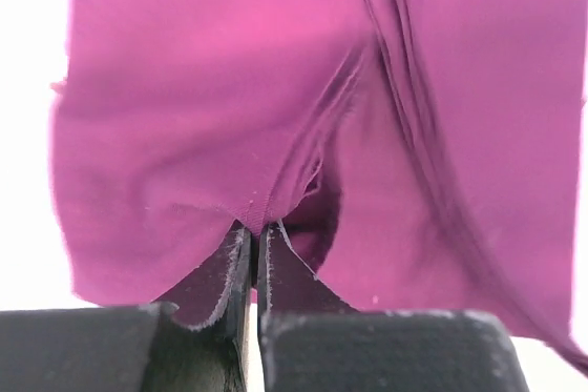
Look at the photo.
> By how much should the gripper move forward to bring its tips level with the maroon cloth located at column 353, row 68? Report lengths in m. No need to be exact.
Around 0.09 metres to go.
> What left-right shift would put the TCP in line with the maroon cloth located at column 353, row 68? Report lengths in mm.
Estimate: 45 millimetres right.
